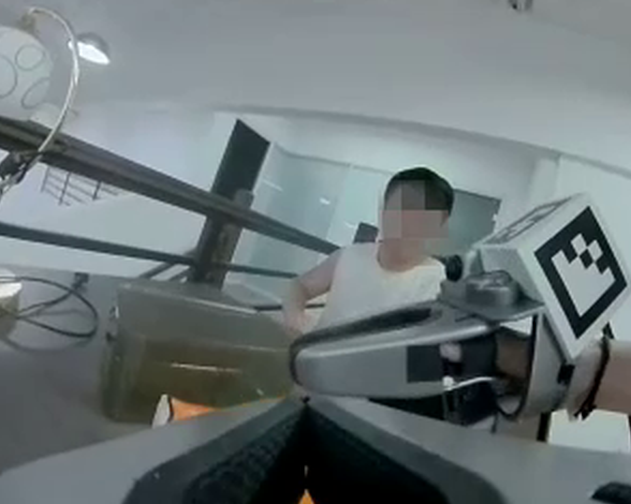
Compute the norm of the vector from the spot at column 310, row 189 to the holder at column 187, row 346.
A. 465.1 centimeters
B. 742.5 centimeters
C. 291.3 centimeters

A

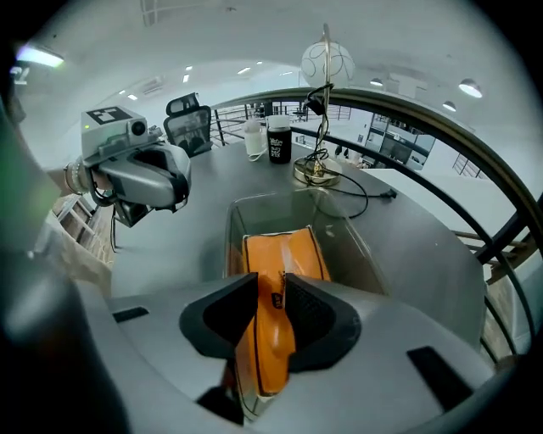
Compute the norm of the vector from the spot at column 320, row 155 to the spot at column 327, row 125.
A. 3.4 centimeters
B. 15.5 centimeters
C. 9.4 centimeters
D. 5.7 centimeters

C

